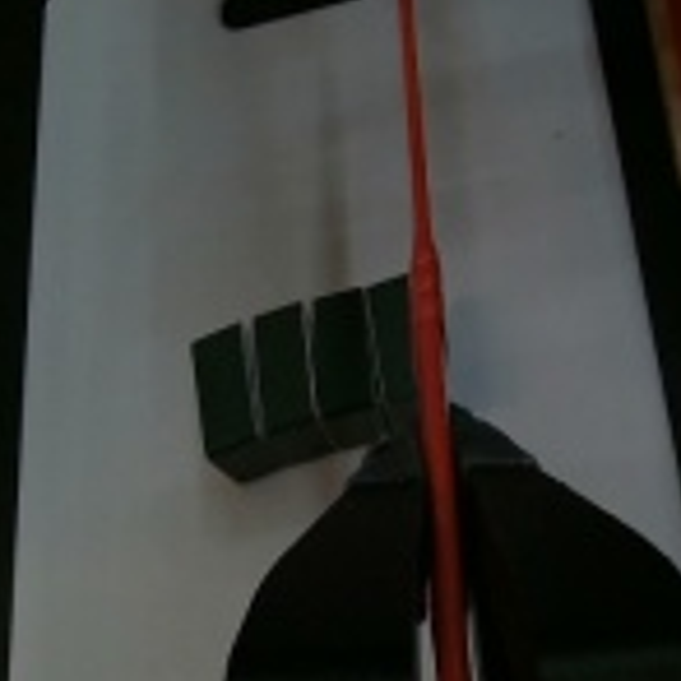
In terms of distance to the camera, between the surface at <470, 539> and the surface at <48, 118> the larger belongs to the surface at <48, 118>.
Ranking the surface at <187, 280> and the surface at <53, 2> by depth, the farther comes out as the surface at <53, 2>.
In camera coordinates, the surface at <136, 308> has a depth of 13 inches.
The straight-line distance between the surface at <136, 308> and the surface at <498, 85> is 7 inches.
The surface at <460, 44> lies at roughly 13 inches from the camera.
